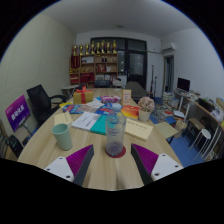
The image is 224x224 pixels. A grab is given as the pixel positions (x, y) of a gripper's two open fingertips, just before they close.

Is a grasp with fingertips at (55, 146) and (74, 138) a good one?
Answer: No

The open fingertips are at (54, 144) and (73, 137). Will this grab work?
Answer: No

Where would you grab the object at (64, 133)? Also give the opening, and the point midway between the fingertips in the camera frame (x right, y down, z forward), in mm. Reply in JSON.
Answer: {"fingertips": [[52, 136], [70, 130]], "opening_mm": 90, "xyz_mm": [-224, 97, 328]}

